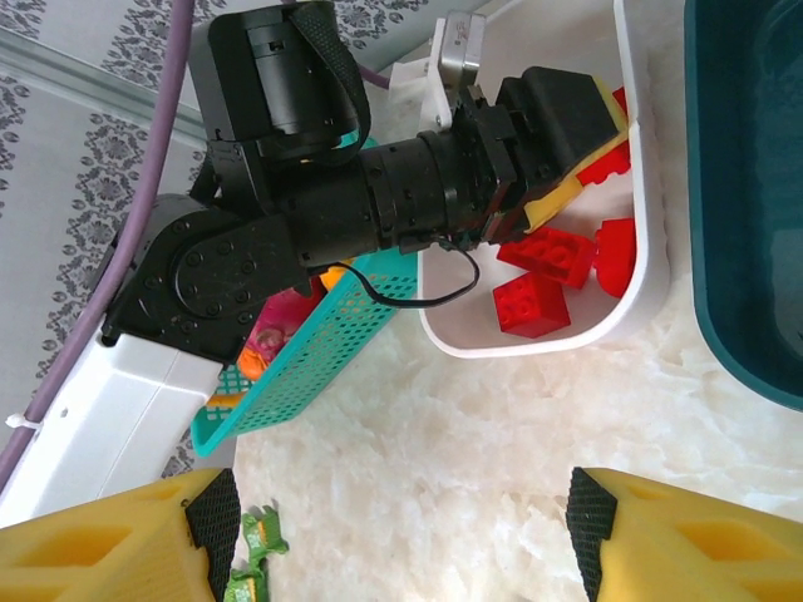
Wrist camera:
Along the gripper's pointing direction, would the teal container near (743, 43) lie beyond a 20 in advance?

No.

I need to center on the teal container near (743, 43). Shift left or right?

Right.

